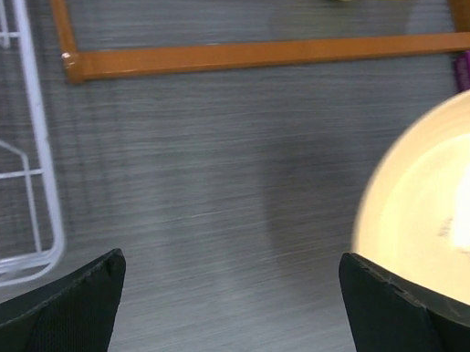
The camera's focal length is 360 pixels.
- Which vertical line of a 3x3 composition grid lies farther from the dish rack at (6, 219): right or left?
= right
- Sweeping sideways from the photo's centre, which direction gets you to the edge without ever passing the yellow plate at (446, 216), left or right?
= left
